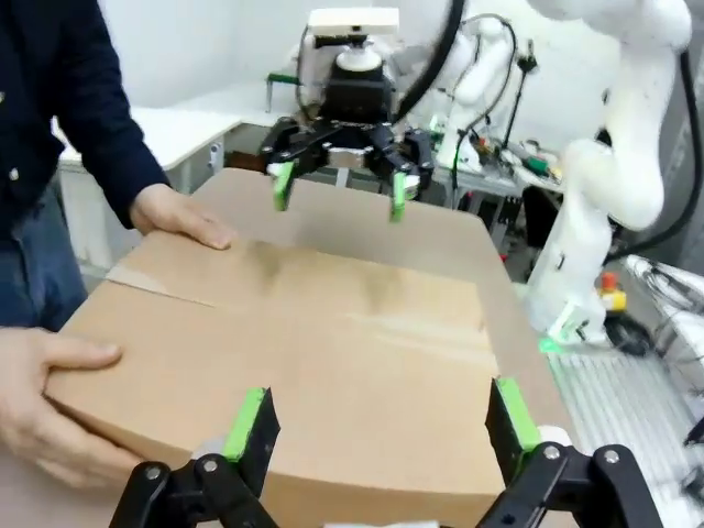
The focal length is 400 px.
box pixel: [308, 352]
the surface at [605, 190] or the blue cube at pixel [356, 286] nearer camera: not in this picture
